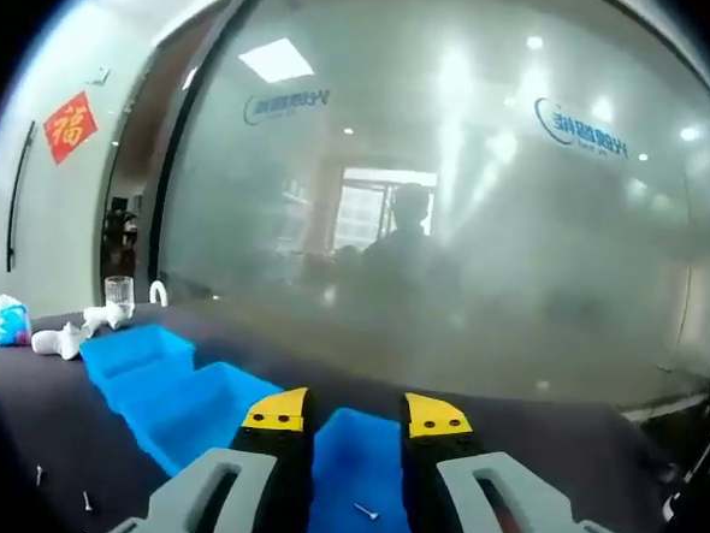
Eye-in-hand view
Input: So how far away from us is point [359, 230] in this picture?
Output: Roughly 43.1 cm from the viewpoint.
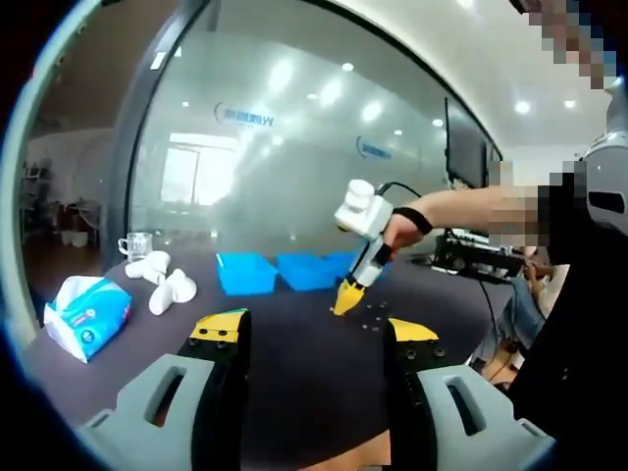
Input: So how far away from us is point [478, 196] in this picture?
Output: Roughly 23.6 cm from the viewpoint.
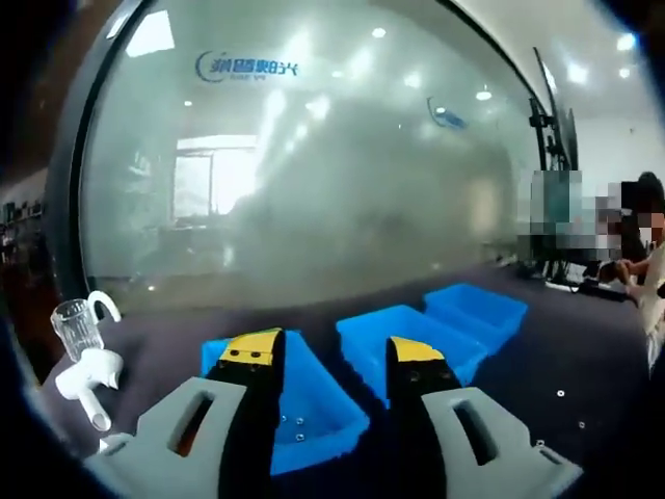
Input: So how far away from us is point [376, 297] in this picture?
Output: Roughly 49.1 cm from the viewpoint.
